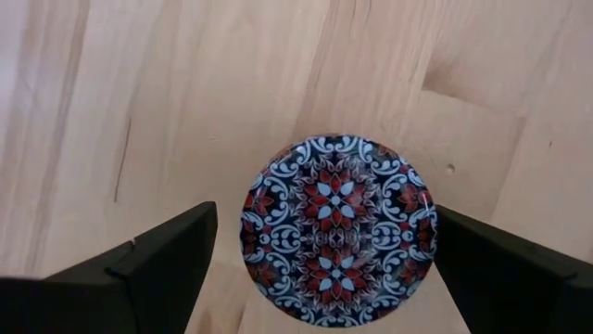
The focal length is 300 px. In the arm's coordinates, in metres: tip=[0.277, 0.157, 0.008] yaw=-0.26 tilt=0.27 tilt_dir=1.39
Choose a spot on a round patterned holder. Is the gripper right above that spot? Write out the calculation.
Round patterned holder: at (338, 217)
Where the gripper would land: (324, 218)
Error right in the picture ≈ 0.003 m
Error up in the picture ≈ 0.005 m
Picture right, in the arm's axes = (cos(yaw), sin(yaw)) = (cos(-0.26), sin(-0.26)) = (0.966, -0.257)
Picture up, in the arm's axes = (-sin(yaw), cos(yaw)) = (0.257, 0.966)
Move = error right × picture right + error up × picture up = 0.003 × (0.966, -0.257) + 0.005 × (0.257, 0.966) = (0.004, 0.004) m
Target = tip + move = (0.277, 0.157) + (0.004, 0.004) = (0.281, 0.161) m
Distance to move = √(0.004² + 0.004²) = 0.006 m
Lined up (within 0.02 m)? 0.006 < 0.02, so yes
